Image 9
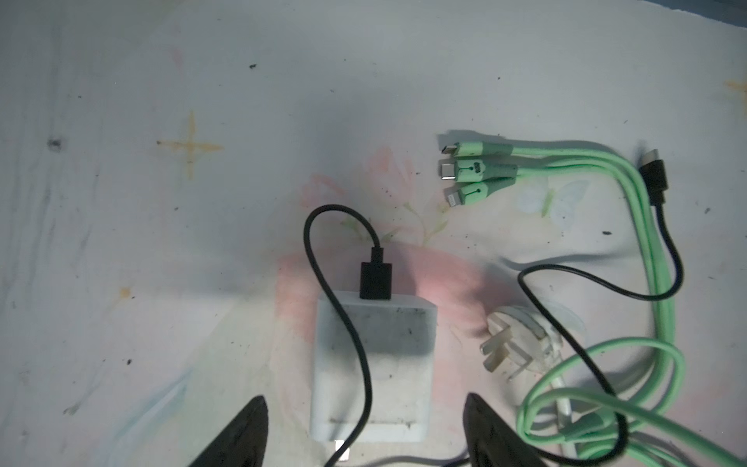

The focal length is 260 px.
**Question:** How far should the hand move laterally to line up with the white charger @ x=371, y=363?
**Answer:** right: 0.5 centimetres

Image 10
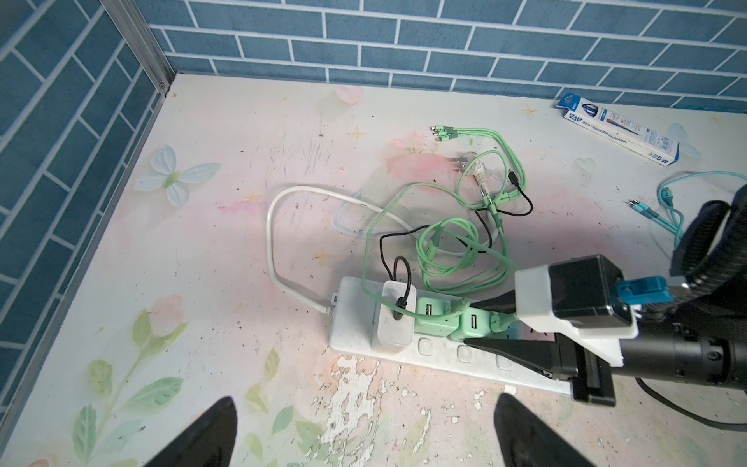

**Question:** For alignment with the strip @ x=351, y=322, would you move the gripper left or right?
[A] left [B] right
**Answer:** A

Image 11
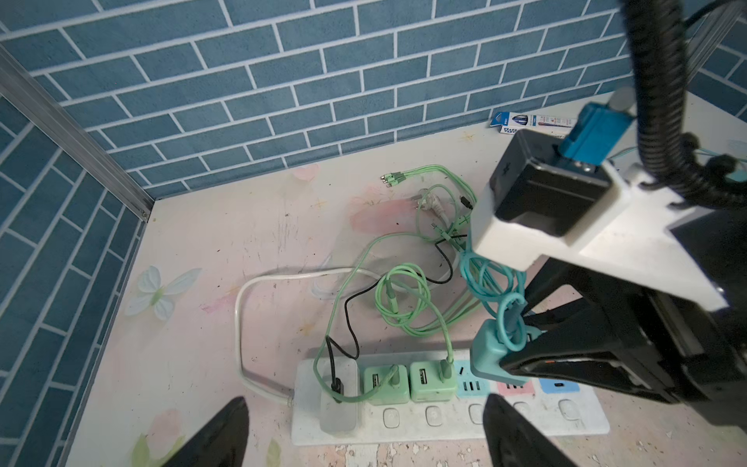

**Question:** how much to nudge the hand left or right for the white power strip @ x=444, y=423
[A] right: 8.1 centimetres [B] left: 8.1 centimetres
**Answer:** A

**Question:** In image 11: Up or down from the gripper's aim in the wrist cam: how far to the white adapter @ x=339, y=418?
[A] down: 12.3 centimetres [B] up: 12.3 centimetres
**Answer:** A

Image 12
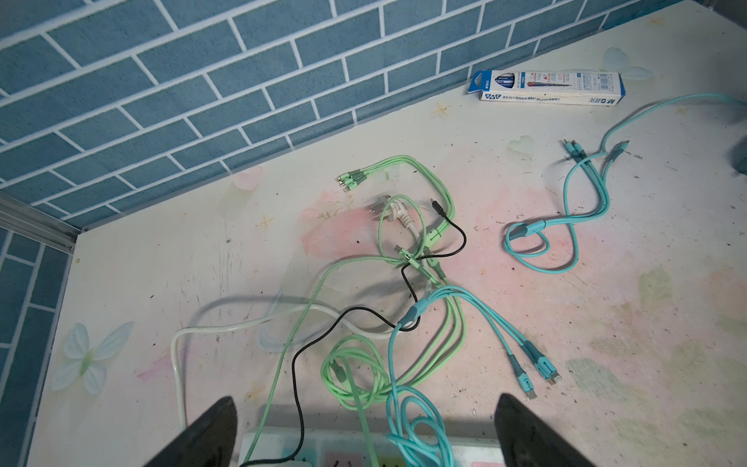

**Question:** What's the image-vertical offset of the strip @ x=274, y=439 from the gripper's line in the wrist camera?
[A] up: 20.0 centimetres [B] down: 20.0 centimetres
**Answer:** B

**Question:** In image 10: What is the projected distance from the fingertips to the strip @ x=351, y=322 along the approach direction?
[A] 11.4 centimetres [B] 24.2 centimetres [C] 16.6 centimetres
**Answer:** C

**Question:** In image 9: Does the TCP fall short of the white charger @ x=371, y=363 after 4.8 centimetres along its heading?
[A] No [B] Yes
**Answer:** A

